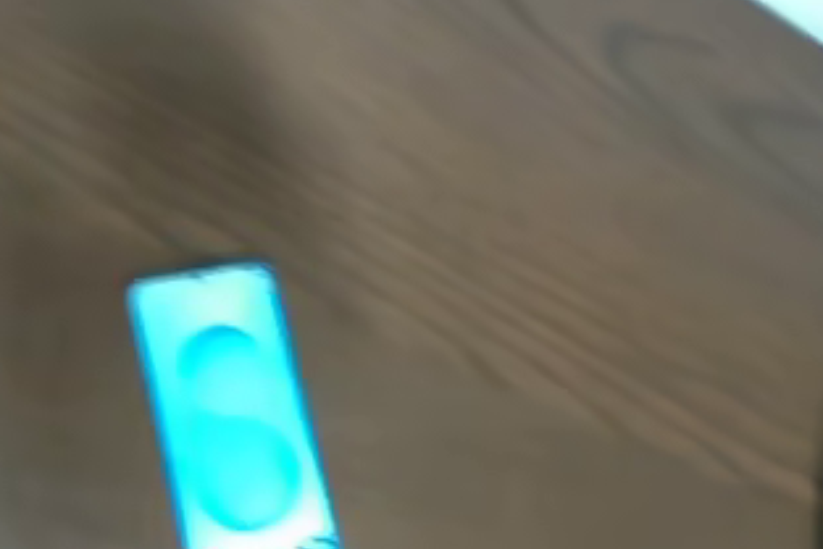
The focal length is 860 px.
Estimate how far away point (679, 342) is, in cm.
51.3
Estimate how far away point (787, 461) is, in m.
0.530
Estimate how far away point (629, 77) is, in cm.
54.3
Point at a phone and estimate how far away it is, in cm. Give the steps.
Location: (230, 408)
Edges: (161, 445), (305, 413)
Apparent span = sqrt((305 - 161)^2 + (445 - 413)^2) = 148 px
Actual span: about 6.8 cm
Distance = focal length * actual span / apparent span = 860 * 6.8 / 148 = 39.5 cm
